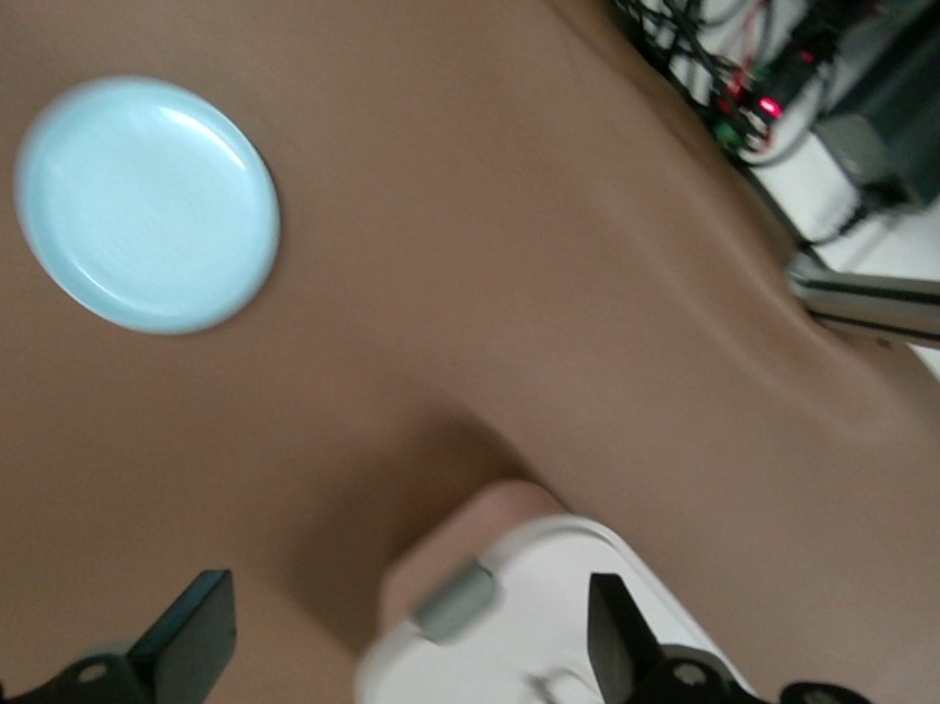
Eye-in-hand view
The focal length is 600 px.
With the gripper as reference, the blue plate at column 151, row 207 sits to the left.
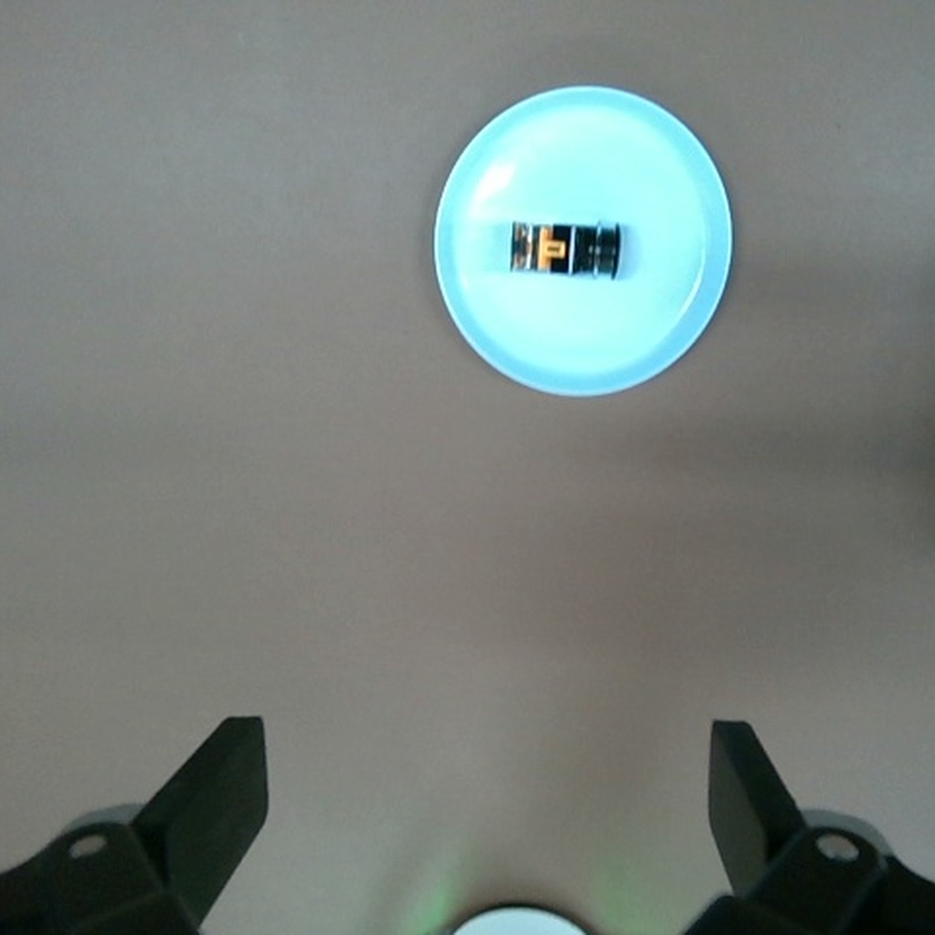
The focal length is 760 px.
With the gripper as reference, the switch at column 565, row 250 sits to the right.
